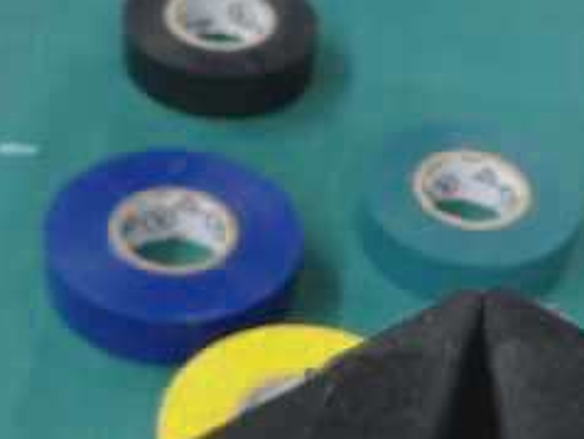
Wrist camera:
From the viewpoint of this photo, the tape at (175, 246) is 48.7 centimeters away.
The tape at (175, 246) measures 7.2 centimeters across.
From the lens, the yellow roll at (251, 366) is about 42.5 centimeters away.
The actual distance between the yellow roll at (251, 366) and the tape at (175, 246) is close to 7.8 centimeters.
